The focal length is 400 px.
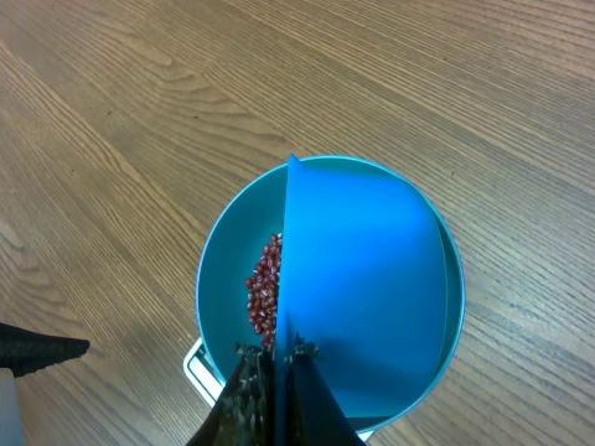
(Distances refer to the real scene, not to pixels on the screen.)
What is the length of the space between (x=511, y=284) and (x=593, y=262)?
5.6cm

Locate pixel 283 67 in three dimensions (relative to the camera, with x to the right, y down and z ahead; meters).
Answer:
(-0.015, -0.160, 0.412)

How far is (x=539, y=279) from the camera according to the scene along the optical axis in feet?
0.978

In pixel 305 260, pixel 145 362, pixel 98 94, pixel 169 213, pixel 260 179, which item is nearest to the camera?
pixel 305 260

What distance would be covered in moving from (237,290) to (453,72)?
26.4 cm

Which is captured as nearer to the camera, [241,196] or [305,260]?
[305,260]

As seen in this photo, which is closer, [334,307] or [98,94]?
[334,307]

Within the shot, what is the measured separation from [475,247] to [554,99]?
135 mm

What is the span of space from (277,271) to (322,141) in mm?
143

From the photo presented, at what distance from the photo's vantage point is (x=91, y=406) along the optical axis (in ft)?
1.290

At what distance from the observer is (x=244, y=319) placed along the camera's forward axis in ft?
0.973

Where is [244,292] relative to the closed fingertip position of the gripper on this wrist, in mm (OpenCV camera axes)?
(-37, 19, 210)

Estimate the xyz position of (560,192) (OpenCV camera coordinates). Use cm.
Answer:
(19.9, -2.3, 30.7)

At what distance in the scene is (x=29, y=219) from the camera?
47.9 centimetres

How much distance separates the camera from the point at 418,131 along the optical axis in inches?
13.88

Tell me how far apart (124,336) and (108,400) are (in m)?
0.063

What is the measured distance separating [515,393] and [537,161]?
175 millimetres

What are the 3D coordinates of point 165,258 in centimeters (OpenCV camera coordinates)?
(-13.4, 3.6, 40.3)

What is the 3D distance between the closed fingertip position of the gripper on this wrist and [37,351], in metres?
0.224

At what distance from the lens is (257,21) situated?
0.436 meters

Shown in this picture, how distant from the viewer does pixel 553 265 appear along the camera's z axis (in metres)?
0.298

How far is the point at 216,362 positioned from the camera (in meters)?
0.253

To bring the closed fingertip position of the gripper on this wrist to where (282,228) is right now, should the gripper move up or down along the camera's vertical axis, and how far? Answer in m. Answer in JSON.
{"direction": "up", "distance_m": 0.030}

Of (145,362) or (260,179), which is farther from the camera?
(145,362)

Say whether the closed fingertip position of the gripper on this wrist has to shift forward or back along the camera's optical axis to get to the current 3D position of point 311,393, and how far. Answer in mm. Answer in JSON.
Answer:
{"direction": "back", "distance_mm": 26}

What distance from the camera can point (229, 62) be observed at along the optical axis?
43.5cm

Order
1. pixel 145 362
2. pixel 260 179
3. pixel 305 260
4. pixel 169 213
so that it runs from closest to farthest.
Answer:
pixel 305 260
pixel 260 179
pixel 145 362
pixel 169 213
